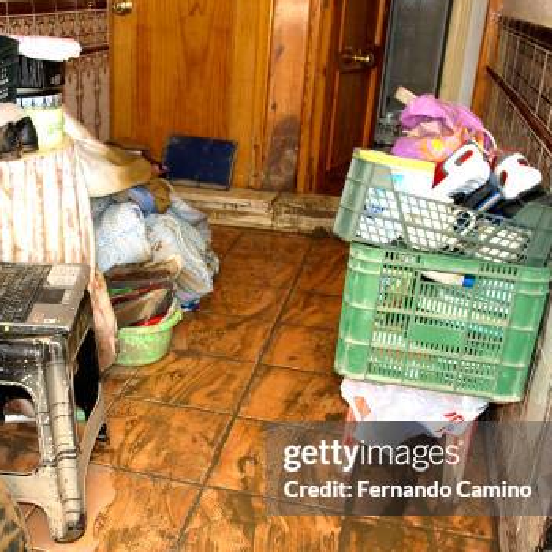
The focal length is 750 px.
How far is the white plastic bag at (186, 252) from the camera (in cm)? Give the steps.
Endpoints: (154, 214), (208, 295)
True size ≈ 40.1 cm
Apparent size = sqrt((208 - 154)^2 + (295 - 214)^2) = 97 px
Depth = focal length * true size / apparent size = 750 * 40.1 / 97 = 310.1 cm
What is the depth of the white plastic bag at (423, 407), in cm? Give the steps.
Endpoints: (339, 389), (487, 407)
True size ≈ 37.9 cm
Apparent size = sqrt((487 - 339)^2 + (407 - 389)^2) = 149 px
Depth = focal length * true size / apparent size = 750 * 37.9 / 149 = 190.8 cm
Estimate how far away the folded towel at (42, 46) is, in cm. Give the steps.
Endpoints: (17, 46), (82, 50)
True size ≈ 19.7 cm
Apparent size = sqrt((82 - 17)^2 + (50 - 46)^2) = 65 px
Depth = focal length * true size / apparent size = 750 * 19.7 / 65 = 227.3 cm
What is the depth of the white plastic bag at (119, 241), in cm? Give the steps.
Endpoints: (123, 202), (123, 265)
True size ≈ 23.6 cm
Apparent size = 265 - 202 = 63 px
Depth = focal length * true size / apparent size = 750 * 23.6 / 63 = 281.0 cm
